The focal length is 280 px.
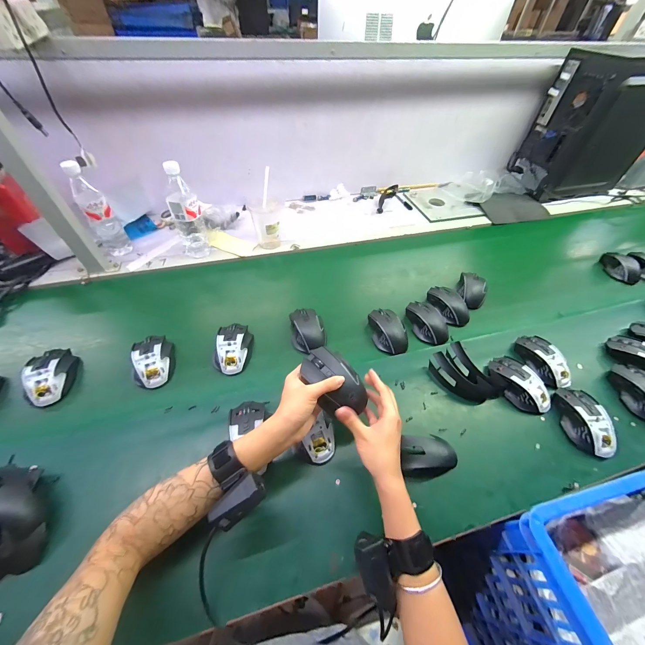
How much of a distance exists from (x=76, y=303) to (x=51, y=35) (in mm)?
550

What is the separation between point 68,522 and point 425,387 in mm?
594

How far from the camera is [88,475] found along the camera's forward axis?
43.4cm

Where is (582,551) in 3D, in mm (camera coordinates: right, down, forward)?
(389, 343, 418)

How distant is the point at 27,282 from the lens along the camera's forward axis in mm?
703

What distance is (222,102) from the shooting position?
71.3 centimetres

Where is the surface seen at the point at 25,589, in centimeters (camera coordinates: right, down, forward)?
(-37.2, 33.5, 35.0)

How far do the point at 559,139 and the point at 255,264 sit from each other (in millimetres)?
1039

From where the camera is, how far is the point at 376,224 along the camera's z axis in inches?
35.40

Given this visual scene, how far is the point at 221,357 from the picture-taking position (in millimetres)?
549

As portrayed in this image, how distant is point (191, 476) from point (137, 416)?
0.726ft

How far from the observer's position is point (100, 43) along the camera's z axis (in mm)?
569

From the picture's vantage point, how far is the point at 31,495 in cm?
38.1

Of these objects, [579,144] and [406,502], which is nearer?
[406,502]

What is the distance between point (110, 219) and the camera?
69.7cm

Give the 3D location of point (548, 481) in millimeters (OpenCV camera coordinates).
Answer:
(358, 251, 441)

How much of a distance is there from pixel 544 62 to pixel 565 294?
2.353 ft

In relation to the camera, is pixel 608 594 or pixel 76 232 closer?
pixel 608 594

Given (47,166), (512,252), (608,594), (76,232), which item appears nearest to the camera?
(608,594)

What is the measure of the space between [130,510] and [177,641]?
0.171m

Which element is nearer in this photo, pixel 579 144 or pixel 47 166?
pixel 47 166

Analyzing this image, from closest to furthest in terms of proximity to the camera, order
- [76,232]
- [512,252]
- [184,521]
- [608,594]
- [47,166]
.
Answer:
1. [184,521]
2. [608,594]
3. [47,166]
4. [76,232]
5. [512,252]

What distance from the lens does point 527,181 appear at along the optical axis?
3.412ft
